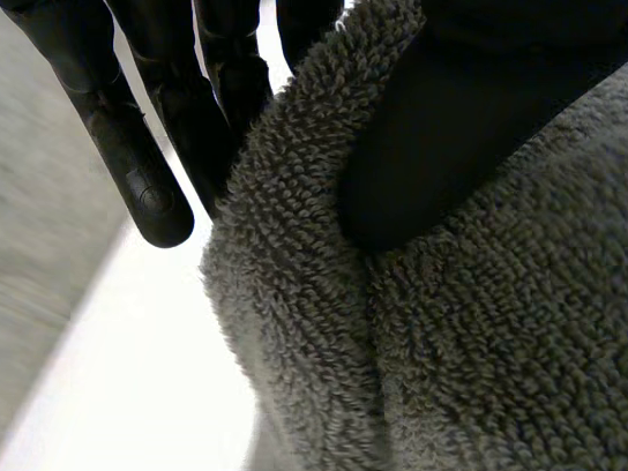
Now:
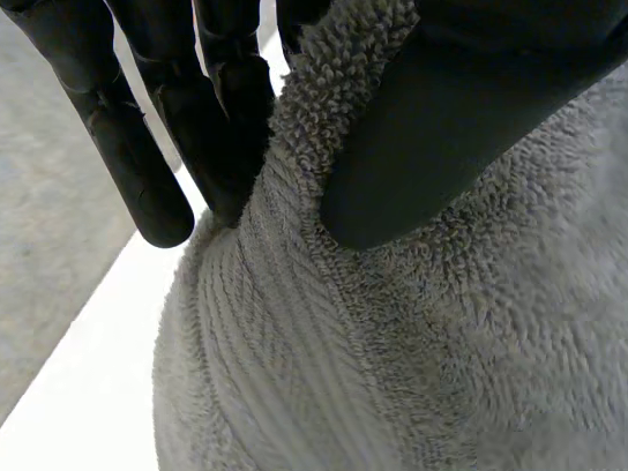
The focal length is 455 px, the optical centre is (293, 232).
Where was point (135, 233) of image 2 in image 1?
[24, 409]
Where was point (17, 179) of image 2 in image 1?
out of view
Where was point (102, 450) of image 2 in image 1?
out of view
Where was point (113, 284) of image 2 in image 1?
out of view
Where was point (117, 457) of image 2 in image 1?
out of view
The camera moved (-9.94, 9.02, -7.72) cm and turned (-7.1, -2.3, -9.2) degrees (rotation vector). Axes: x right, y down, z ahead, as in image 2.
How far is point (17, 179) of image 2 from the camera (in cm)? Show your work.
In image 1: out of view, so can't triangulate
Depth: about 55.3 cm
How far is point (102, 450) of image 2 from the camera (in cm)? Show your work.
In image 1: out of view, so can't triangulate
Depth: about 40.8 cm
